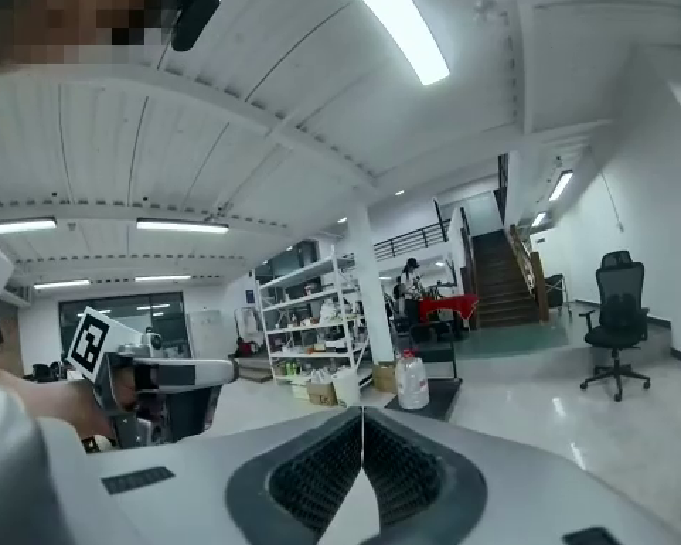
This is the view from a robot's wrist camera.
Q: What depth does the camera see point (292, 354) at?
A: It's roughly 3281 mm from the lens.
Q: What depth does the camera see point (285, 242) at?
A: It's roughly 4403 mm from the lens.
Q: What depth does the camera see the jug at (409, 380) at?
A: It's roughly 1589 mm from the lens.
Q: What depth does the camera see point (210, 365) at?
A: It's roughly 195 mm from the lens.
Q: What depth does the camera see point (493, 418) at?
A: It's roughly 1246 mm from the lens.
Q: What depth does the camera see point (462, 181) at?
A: It's roughly 7218 mm from the lens.
